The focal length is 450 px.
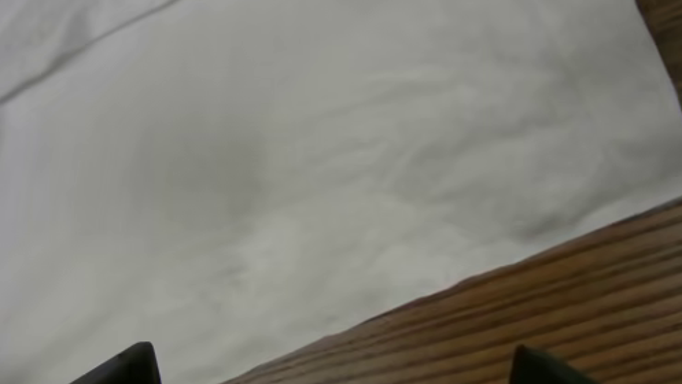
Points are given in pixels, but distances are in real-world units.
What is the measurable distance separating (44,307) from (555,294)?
0.241m

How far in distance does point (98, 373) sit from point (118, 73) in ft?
0.462

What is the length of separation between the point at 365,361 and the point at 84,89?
16.7cm

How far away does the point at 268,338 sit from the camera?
0.659 feet

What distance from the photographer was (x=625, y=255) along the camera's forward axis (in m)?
0.160

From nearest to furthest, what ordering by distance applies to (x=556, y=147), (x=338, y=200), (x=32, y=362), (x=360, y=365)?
1. (x=556, y=147)
2. (x=338, y=200)
3. (x=360, y=365)
4. (x=32, y=362)

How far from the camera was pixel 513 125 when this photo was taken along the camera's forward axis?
6.10 inches

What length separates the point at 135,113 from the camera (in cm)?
18.4

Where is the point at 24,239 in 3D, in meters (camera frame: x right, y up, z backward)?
(-0.154, -0.023, -0.215)

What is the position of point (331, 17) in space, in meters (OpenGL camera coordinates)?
(-0.003, 0.061, -0.158)

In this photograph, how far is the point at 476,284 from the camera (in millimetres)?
174

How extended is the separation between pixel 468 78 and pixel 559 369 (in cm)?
10.4

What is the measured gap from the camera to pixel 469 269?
6.81 inches

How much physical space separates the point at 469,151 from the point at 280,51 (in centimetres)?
7.8

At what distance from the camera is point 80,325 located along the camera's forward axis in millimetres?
223

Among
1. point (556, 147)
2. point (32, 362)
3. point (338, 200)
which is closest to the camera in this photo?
point (556, 147)

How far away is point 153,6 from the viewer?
0.559ft

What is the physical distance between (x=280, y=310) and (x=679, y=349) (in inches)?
6.25

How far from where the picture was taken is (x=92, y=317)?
21.9 centimetres

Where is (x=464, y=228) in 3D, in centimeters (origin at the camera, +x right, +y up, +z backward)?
(4.7, -1.4, -16.8)

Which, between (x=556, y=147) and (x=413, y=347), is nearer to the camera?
(x=556, y=147)

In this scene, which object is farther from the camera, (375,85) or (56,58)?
(56,58)

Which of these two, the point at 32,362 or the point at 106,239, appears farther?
the point at 32,362
